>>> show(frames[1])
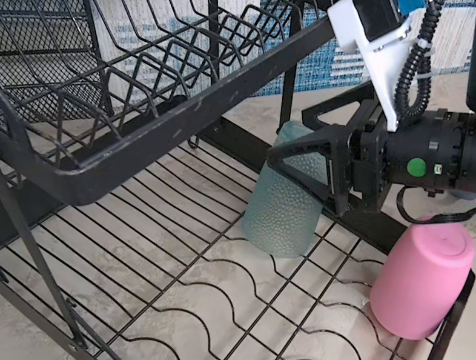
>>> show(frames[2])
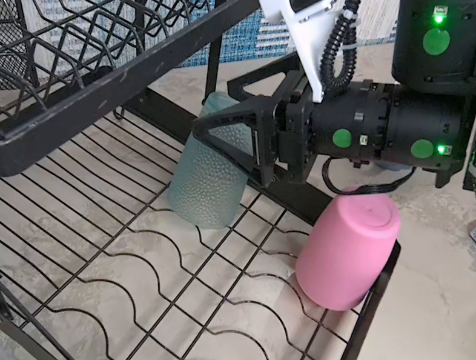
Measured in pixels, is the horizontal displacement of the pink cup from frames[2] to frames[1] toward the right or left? Right.
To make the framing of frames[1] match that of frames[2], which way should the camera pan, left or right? Right.
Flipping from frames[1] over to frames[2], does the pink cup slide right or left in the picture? Left.
